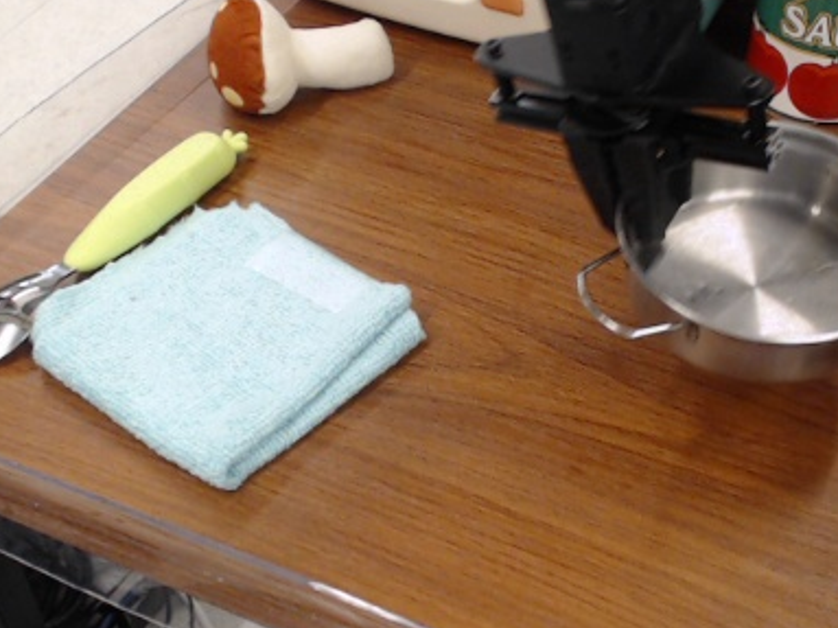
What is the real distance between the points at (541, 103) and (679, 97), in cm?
5.8
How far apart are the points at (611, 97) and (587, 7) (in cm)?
3.2
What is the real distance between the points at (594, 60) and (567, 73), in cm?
1.3
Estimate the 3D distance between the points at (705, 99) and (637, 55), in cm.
2.4
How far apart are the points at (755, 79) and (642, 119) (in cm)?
4.3
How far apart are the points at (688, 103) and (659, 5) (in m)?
0.03
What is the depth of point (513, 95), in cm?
44.7
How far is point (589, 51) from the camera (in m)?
0.40
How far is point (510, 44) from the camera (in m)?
0.43
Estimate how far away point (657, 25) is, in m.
0.40
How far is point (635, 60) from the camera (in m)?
0.39
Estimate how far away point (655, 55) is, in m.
0.40
